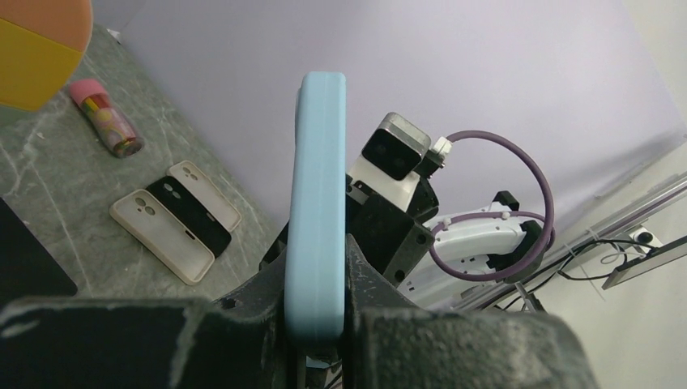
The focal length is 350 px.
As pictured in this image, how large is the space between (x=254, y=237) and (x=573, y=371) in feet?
2.290

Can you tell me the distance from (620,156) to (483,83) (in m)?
0.375

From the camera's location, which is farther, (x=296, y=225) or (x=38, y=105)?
(x=38, y=105)

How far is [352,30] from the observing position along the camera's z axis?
73.1 centimetres

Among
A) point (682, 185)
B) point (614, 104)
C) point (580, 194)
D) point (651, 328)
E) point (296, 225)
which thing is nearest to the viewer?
point (296, 225)

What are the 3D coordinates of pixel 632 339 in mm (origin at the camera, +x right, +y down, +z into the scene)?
(852, 418, 1017)

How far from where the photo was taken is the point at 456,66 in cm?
73.6

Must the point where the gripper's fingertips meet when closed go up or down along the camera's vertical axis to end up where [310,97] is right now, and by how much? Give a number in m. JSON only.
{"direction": "up", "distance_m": 0.042}

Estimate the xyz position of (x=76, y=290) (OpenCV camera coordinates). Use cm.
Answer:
(-26.6, 9.4, 34.6)

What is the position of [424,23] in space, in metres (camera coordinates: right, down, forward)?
(0.168, -0.357, 0.715)

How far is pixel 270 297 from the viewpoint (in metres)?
0.080

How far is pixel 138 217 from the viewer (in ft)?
1.575

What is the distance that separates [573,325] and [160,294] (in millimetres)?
1121

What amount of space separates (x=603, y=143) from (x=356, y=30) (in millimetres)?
613

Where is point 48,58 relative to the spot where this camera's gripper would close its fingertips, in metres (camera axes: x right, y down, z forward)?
(-0.246, -0.136, 0.147)

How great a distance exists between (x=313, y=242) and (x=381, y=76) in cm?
73.5

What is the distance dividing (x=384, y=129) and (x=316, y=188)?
196 millimetres

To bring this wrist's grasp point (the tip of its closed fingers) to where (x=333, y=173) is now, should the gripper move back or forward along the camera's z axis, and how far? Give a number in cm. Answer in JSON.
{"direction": "back", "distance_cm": 7.1}

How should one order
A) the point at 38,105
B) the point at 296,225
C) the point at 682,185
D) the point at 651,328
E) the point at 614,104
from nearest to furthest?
the point at 296,225, the point at 38,105, the point at 682,185, the point at 614,104, the point at 651,328

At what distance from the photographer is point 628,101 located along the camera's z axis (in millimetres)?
763

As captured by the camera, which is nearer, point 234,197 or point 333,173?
point 333,173

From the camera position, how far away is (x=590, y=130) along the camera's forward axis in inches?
30.72

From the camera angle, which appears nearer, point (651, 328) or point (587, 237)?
point (587, 237)

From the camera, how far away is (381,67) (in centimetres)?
74.5

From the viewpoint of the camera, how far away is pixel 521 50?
0.728 meters

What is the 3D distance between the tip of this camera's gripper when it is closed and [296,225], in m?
0.077

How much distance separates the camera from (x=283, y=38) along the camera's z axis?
75.0 centimetres
